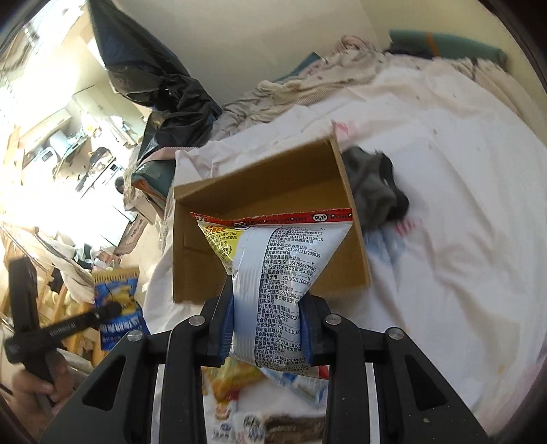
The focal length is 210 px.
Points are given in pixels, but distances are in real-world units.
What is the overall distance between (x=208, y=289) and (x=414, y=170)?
1.454 feet

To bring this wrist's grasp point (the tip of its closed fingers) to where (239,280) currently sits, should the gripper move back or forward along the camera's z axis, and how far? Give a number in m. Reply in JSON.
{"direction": "back", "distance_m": 0.026}

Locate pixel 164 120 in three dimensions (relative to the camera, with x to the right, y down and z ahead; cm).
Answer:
(-45.4, -48.7, 78.8)

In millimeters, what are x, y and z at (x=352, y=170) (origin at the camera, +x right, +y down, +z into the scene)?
(147, -95, 324)

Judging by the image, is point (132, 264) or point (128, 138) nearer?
point (132, 264)

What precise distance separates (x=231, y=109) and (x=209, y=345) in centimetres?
132.2

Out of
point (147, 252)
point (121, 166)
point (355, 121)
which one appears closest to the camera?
point (355, 121)

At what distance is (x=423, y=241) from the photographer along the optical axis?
0.803ft

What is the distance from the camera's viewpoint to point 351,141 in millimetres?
451

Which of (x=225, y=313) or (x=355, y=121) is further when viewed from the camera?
(x=355, y=121)

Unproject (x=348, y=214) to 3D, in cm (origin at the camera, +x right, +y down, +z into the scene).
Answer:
(4.5, -0.7, 10.9)

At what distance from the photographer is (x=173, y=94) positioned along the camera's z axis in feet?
2.759

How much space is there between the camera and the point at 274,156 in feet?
0.857

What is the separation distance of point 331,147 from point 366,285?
16.9 centimetres

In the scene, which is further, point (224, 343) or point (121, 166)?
point (121, 166)

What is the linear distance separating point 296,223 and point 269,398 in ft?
0.849

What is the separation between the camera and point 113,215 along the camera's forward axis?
2.315 metres

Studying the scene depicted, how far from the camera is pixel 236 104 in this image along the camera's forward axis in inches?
45.89

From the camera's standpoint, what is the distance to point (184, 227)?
0.353 metres

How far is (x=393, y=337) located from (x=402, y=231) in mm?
273

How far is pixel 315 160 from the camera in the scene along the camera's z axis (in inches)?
10.67

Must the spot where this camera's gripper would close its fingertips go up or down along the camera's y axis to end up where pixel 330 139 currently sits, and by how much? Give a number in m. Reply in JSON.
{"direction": "up", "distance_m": 0.144}

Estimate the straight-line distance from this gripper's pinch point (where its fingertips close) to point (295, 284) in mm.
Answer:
38

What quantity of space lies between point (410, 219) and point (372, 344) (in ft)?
0.939

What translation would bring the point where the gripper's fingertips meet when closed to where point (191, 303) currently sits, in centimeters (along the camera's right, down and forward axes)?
(-12.0, 8.6, 18.1)

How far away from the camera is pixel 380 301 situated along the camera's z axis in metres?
0.239

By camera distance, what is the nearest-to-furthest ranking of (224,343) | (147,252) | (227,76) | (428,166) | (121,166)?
(224,343) < (428,166) < (227,76) < (147,252) < (121,166)
